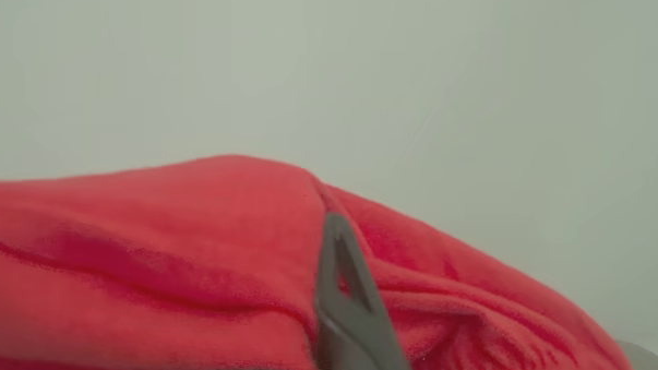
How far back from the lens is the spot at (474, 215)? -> 82 cm
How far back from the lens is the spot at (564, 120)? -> 82 cm
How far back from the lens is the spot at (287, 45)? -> 61 cm
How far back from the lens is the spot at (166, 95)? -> 58 cm
